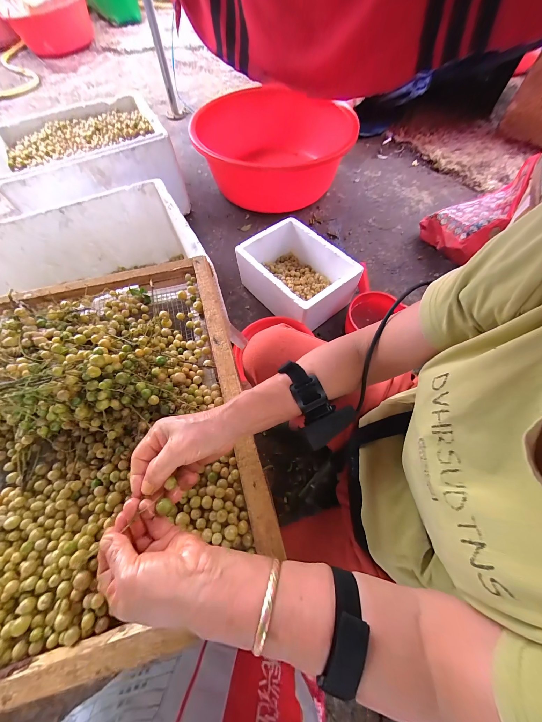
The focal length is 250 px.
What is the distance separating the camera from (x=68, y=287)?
0.513m

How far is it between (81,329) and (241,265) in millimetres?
596

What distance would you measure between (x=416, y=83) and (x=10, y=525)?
7.787 feet

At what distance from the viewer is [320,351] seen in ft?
1.048

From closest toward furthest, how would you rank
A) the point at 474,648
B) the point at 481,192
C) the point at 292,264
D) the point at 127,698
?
the point at 474,648
the point at 127,698
the point at 292,264
the point at 481,192

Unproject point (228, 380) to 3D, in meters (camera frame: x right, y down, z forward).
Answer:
(-0.067, 0.031, 0.393)

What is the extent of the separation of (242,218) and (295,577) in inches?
52.70

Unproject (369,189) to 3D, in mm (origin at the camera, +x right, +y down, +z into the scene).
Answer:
(520, -907, 1318)

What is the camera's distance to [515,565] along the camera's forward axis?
0.152 meters

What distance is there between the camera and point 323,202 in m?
1.255

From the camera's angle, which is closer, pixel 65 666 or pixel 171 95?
pixel 65 666

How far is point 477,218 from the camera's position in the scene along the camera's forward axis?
0.928 meters

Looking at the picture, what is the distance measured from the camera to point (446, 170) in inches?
54.15

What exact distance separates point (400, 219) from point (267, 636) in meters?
1.476

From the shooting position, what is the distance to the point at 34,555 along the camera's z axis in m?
0.308

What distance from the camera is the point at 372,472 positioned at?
1.097 feet

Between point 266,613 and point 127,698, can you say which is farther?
point 127,698

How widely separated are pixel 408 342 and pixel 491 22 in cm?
144.7

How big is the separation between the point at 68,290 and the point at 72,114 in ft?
3.961

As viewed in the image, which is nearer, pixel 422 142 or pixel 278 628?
pixel 278 628

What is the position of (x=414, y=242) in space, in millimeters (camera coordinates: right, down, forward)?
(640, -527, 1114)

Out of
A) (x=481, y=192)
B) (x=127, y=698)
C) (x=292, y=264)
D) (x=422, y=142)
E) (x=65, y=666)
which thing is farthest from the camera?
(x=422, y=142)

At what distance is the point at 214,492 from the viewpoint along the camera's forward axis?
323 mm
